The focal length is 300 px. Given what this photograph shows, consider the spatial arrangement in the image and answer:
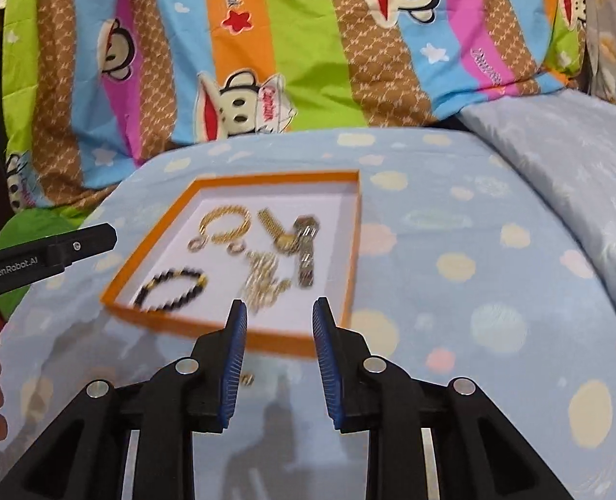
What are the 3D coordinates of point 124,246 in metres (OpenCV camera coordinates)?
(-0.225, -0.002, 0.320)

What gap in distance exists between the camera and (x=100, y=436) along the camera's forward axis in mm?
46

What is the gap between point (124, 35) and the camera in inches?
20.46

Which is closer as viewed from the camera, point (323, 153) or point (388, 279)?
point (388, 279)

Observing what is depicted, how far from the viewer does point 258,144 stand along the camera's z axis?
1.634 ft

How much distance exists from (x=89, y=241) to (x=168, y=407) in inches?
5.57

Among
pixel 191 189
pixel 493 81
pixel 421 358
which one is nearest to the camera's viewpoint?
pixel 421 358

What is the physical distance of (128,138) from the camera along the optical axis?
0.61 meters

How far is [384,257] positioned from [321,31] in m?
0.53

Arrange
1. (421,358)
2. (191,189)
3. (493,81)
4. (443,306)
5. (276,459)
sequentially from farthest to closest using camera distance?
(493,81) > (191,189) > (443,306) > (421,358) > (276,459)

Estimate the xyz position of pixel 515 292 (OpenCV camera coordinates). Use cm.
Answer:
(17.5, 3.7, 20.6)

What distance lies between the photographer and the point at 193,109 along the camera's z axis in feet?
1.85

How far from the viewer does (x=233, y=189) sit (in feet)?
1.18

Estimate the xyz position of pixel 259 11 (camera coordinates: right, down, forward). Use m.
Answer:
(-0.093, -0.525, 0.501)

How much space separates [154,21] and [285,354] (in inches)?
30.55

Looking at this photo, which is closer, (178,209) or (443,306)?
(443,306)

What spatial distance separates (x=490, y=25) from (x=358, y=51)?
1.301 ft

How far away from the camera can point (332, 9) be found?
0.50 meters

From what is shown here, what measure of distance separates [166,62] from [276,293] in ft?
2.09

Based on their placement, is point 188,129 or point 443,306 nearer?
point 443,306

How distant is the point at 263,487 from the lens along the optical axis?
0.13 metres

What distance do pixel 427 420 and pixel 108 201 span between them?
1.742ft

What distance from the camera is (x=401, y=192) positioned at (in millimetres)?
334
